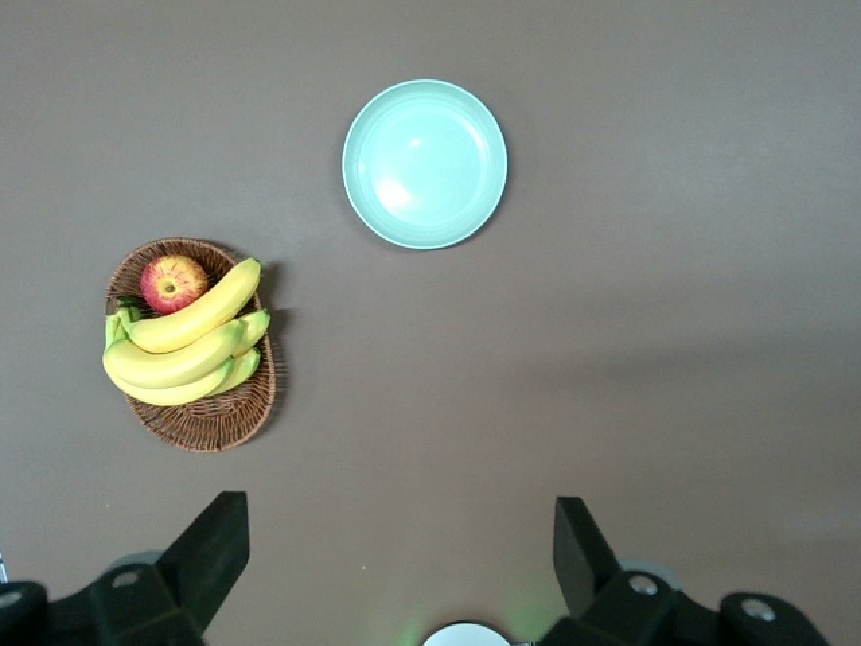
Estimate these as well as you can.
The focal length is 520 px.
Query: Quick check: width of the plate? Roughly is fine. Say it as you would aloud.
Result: eight inches
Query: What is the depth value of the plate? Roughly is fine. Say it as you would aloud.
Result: twenty-five inches
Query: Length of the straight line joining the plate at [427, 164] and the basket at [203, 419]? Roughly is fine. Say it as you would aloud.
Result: eighteen inches
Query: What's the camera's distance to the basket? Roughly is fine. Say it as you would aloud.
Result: twenty-eight inches
